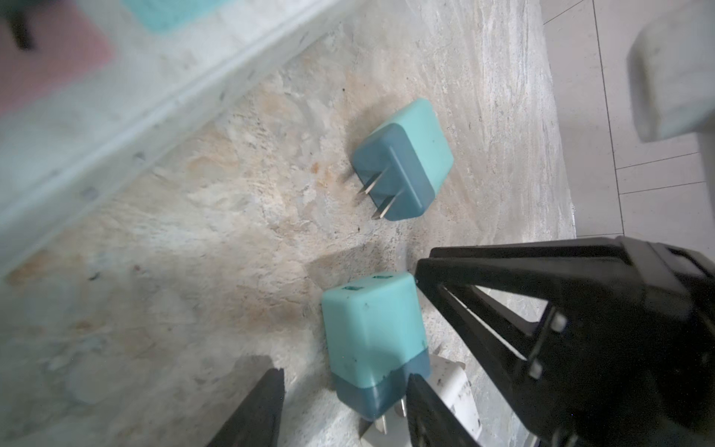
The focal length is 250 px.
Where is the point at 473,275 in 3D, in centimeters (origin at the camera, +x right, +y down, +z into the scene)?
(6.0, 1.9, 11.9)

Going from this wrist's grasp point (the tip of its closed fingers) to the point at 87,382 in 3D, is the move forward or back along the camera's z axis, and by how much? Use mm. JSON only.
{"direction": "back", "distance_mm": 31}

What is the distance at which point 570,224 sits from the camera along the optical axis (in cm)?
38.2

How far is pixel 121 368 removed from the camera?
0.224 feet

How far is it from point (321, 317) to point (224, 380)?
0.040 m

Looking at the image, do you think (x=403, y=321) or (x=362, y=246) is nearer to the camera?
(x=403, y=321)

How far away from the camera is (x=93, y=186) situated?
0.061m

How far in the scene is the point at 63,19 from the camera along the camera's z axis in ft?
0.155

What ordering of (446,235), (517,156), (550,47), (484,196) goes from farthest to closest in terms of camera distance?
(550,47) > (517,156) > (484,196) > (446,235)

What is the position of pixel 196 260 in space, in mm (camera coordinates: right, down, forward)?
(-49, 8, 81)

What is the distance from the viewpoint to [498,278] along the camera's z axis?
0.109 m

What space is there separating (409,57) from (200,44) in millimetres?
140

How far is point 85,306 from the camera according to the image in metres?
0.065

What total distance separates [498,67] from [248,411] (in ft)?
1.066

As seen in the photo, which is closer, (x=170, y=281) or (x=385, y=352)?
(x=170, y=281)

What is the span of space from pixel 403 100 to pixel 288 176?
0.315 ft

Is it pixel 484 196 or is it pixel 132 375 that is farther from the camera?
pixel 484 196

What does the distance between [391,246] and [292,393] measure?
79 mm

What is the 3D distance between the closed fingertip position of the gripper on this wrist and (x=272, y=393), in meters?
0.030

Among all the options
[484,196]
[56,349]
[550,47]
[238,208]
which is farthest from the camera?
[550,47]

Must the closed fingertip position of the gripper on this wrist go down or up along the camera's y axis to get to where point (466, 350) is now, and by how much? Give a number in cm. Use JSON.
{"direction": "down", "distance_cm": 2.9}

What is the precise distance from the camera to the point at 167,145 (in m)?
0.074

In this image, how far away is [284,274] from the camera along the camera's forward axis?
99 mm

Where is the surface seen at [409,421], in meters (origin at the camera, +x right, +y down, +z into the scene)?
(0.023, 0.064, 0.092)

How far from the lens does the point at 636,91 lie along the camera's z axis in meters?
0.354

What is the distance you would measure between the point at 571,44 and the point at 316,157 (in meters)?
0.511

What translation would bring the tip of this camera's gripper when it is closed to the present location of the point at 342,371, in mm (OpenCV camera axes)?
(-2, 2, 6)
